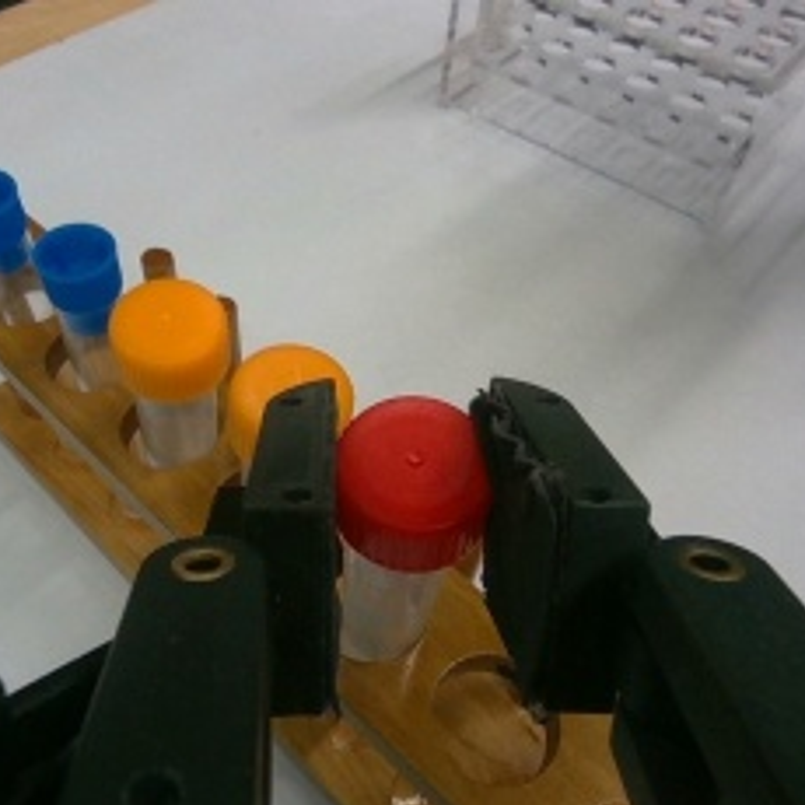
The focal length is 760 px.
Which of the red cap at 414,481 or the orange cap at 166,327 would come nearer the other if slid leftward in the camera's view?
the red cap

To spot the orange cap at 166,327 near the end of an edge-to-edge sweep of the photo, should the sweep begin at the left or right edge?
right

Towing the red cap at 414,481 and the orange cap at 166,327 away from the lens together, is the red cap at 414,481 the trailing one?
yes

